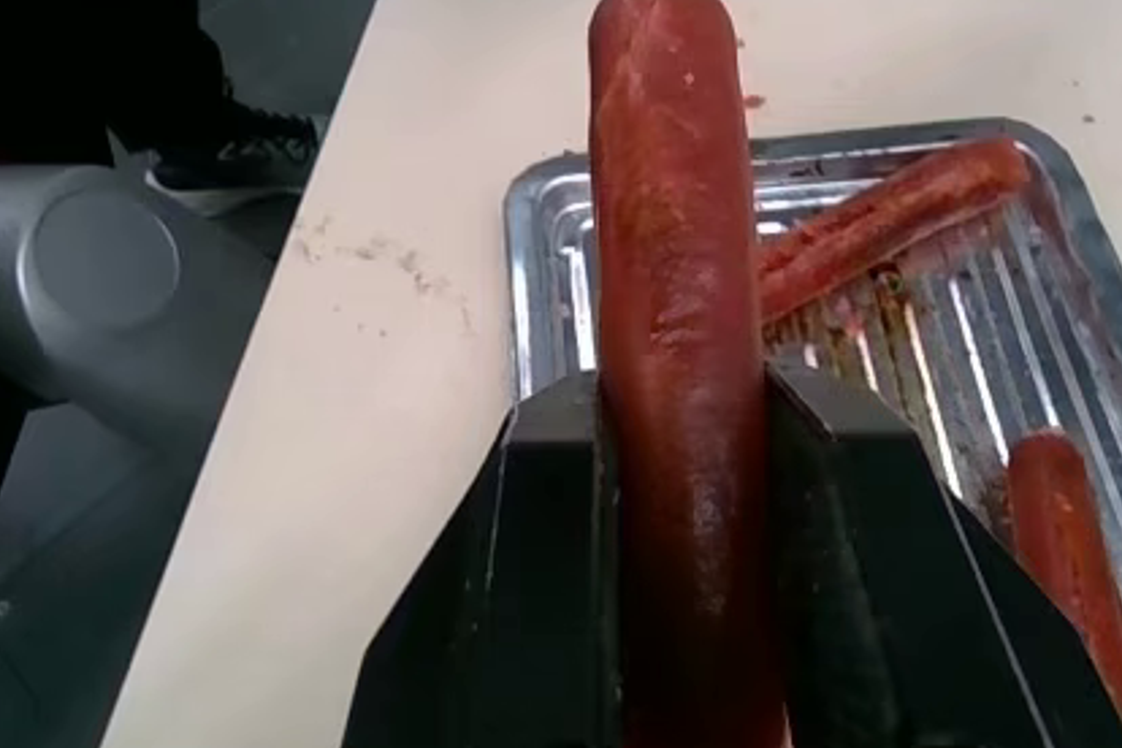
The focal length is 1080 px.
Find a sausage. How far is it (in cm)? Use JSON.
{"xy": [960, 182], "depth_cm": 24.1}
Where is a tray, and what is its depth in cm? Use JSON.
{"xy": [1004, 331], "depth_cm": 23.5}
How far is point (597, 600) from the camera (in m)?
0.06
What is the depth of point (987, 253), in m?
0.25
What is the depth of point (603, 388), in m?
0.09
